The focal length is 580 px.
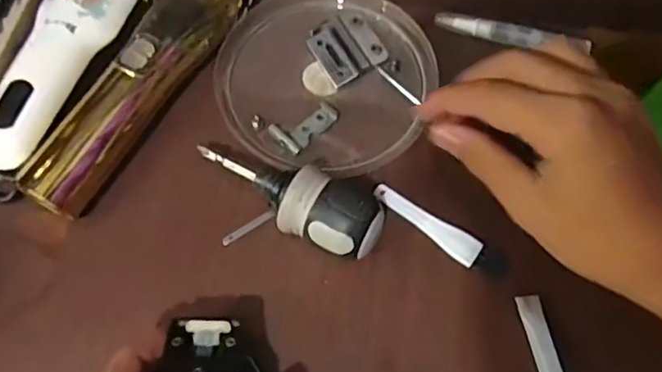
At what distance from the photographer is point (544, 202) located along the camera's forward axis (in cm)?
24.9

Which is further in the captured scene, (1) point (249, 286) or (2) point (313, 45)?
(2) point (313, 45)

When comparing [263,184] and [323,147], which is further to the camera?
[323,147]

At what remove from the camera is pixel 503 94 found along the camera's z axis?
247 millimetres

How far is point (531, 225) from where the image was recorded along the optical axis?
25.5 centimetres

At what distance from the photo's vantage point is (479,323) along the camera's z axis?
0.31 m

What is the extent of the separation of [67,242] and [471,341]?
222 mm

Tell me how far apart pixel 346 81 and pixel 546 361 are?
0.19m

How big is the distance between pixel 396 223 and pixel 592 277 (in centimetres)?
10.8

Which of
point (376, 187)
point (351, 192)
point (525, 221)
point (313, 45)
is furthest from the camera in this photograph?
point (313, 45)

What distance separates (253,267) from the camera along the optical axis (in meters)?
0.32

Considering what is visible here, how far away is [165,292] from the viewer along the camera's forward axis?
31.2 centimetres

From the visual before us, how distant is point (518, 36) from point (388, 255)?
16.8cm

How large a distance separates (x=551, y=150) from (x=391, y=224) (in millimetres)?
111

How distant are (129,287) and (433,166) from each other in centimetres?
18.0

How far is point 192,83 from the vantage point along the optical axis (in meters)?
0.35

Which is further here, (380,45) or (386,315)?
(380,45)

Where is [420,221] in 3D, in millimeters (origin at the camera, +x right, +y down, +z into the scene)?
(50, 19, 321)

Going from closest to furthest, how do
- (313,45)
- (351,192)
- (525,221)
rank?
(525,221)
(351,192)
(313,45)

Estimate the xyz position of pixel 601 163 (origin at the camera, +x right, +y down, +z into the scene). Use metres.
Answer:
(0.107, -0.009, 0.227)

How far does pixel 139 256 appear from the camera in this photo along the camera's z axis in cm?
31.6

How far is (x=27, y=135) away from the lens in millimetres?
307

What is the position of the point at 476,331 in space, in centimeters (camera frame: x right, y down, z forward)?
(7.6, 7.5, 30.6)
